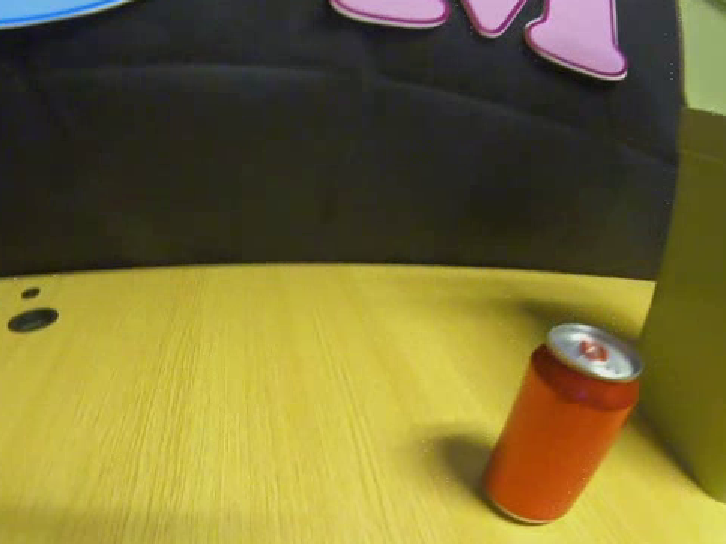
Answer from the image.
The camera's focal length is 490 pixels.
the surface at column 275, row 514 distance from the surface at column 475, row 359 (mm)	255
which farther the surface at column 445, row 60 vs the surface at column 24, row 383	surface at column 445, row 60
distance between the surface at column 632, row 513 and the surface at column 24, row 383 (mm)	471
